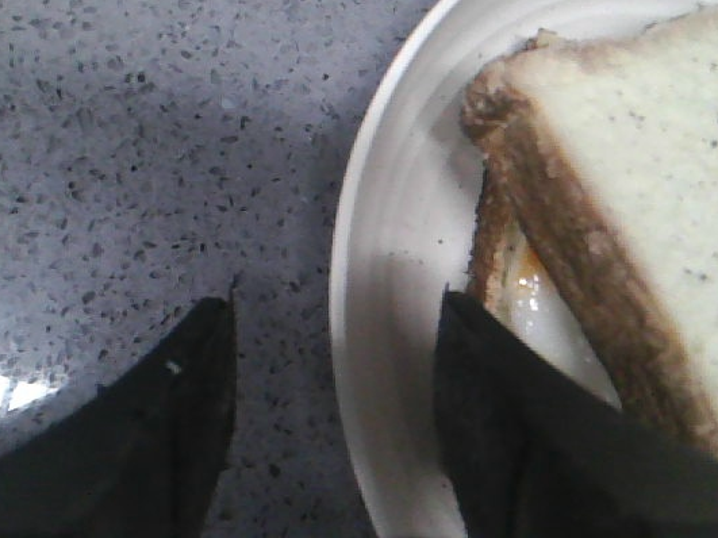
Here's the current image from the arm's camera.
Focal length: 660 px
Question: Which side of the frame, left or right, is free of the egg near (536, 295)?
Answer: left

Question: To put the bread near (657, 160) at the image centre by turning the camera, should the camera turn left or right?
Answer: right

Question: To make the egg near (536, 295) bump the bread near (657, 160) by a sideways shove, should the shove go leftward or rightward, as the camera sees it?
Answer: rightward

